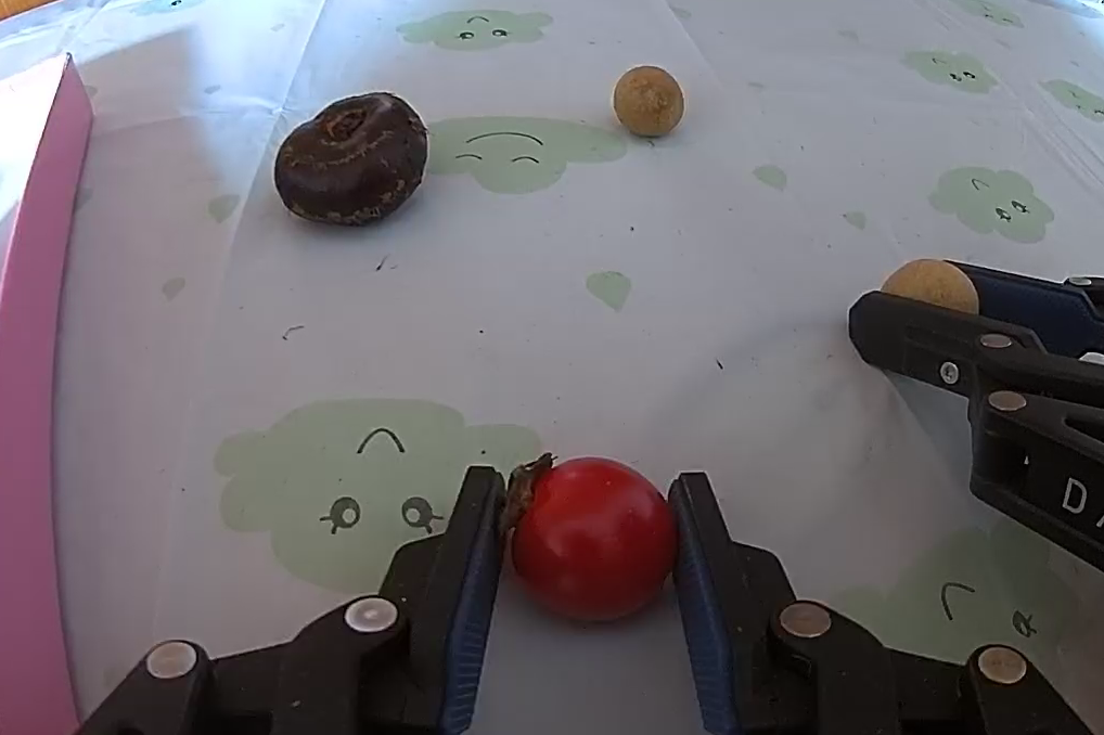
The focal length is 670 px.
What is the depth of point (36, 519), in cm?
9.4
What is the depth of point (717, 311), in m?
0.164
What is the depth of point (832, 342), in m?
0.159
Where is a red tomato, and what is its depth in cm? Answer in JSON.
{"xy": [594, 539], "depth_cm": 9.9}
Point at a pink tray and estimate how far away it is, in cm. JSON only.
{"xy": [34, 428], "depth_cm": 10.6}
